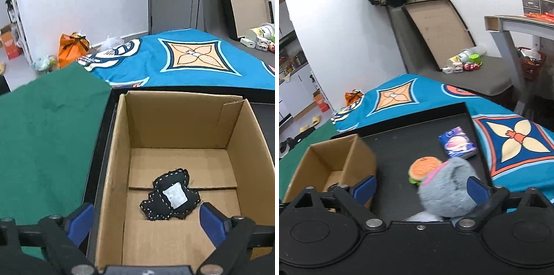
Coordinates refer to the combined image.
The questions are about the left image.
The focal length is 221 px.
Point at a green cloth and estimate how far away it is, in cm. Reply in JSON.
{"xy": [2, 148], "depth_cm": 33.5}
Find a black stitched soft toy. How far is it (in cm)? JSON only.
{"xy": [169, 198], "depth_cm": 24.0}
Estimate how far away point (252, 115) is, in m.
0.222
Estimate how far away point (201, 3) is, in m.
0.605
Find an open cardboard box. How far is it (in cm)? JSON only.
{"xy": [256, 145], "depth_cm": 21.2}
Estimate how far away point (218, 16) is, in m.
0.642
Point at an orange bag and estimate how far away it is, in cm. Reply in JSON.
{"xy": [72, 47], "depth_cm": 113.0}
